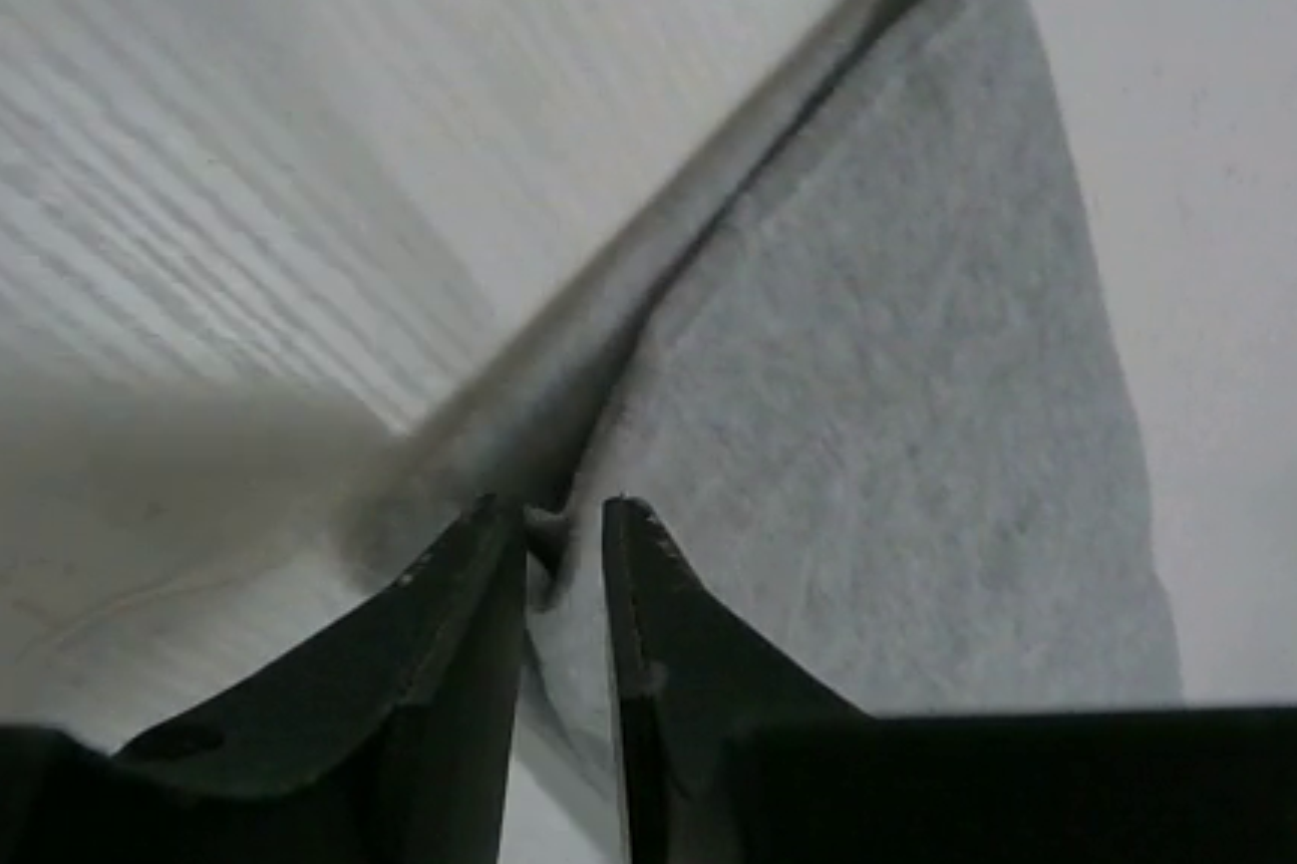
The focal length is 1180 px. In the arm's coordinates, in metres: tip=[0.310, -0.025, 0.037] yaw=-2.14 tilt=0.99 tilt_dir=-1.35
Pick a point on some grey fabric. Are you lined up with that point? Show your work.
Grey fabric: at (919, 410)
Where the gripper would land if lowered vertically: (440, 485)
Error right in the picture: about 0.122 m
Error up in the picture: about -0.012 m, ignoring height (the point only appears above the landing spot because of the viewpoint)
Picture right, in the arm's axes = (cos(yaw), sin(yaw)) = (cos(-2.14), sin(-2.14)) = (-0.539, -0.842)
Picture up, in the arm's axes = (-sin(yaw), cos(yaw)) = (0.842, -0.539)
Move = error right * picture right + error up * picture up = 0.122 * (-0.539, -0.842) + (-0.012) * (0.842, -0.539) = (-0.076, -0.096) m
Target = tip + move = (0.310, -0.025) + (-0.076, -0.096) = (0.234, -0.121) m
Distance to move = sqrt((-0.076)^2 + (-0.096)^2) = 0.122 m
Lined up (within 0.02 m)? 0.122 >= 0.02, so no
